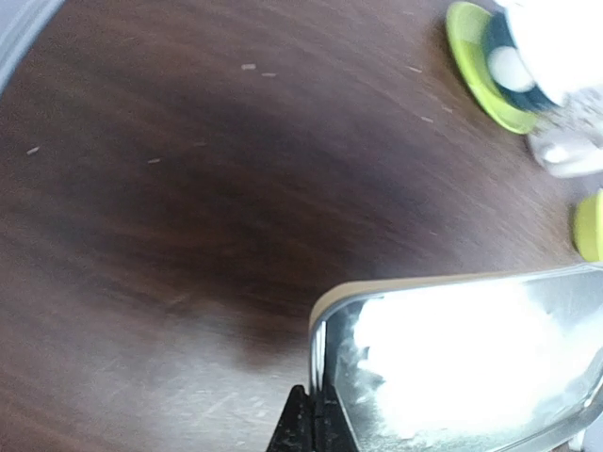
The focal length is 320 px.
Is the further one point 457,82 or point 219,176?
point 457,82

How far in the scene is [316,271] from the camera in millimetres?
188

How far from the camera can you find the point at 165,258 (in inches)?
6.04

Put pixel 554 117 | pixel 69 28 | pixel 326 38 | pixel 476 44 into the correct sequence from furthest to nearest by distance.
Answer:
pixel 554 117
pixel 476 44
pixel 326 38
pixel 69 28

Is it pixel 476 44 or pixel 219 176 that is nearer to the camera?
pixel 219 176

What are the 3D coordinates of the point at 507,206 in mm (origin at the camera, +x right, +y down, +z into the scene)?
(199, -29, 276)

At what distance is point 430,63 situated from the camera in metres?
0.237

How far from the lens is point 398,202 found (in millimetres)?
215

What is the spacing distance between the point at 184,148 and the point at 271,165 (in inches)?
2.00

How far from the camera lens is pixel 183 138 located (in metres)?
0.157

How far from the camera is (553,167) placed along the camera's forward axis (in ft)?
0.833

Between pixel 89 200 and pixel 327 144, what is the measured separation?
0.467 feet

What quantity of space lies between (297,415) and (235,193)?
0.124m

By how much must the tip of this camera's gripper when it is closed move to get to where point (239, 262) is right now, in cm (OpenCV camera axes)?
(-3.9, -3.9, 7.7)

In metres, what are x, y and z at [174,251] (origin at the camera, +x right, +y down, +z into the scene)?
(-0.070, 0.008, 0.155)

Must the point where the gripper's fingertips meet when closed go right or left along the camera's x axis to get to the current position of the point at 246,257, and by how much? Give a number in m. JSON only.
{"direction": "left", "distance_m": 0.036}

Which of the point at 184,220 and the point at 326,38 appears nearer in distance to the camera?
the point at 184,220

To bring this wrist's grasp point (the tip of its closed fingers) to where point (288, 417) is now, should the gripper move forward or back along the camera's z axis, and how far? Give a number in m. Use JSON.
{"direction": "back", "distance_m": 0.021}

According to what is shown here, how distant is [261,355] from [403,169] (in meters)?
0.158

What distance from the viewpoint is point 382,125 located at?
21.2 cm

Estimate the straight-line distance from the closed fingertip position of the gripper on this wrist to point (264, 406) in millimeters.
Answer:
98

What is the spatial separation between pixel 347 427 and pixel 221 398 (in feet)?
0.397

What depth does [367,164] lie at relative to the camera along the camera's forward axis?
0.673 feet

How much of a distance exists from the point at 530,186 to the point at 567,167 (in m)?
0.066

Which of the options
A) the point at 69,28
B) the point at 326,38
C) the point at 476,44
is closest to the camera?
the point at 69,28

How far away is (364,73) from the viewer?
20.7cm

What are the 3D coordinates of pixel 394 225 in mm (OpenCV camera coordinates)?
(58, -7, 213)
